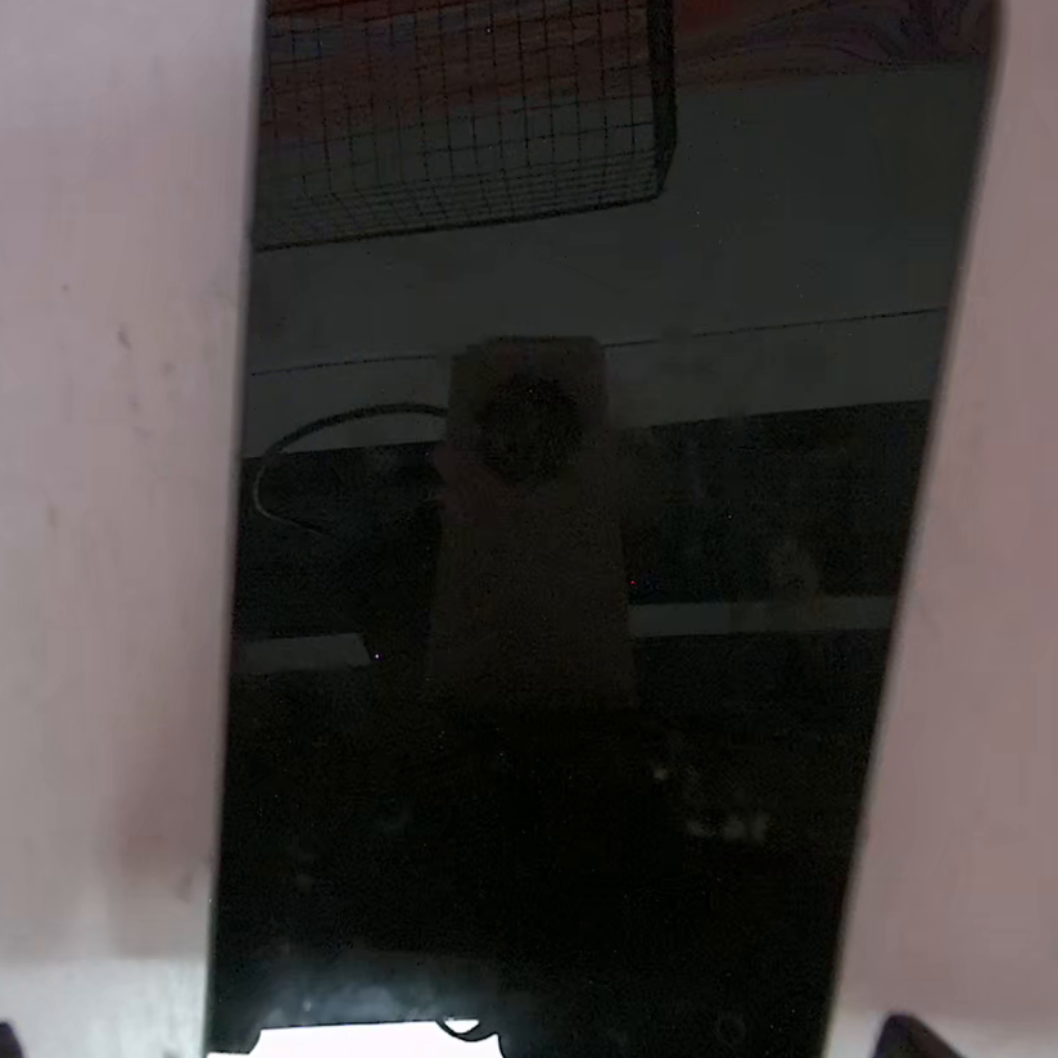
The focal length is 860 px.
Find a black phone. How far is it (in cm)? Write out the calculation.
Location: (620, 105)
Edge pixels: (235, 567), (891, 619)
Apparent span = sqrt((891 - 235)^2 + (619 - 567)^2) = 658 px
Real span: about 7.6 cm
Distance = focal length * real span / apparent span = 860 * 7.6 / 658 = 9.9 cm
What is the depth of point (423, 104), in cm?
9.4
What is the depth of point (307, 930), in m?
0.108
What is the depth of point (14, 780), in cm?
11.0
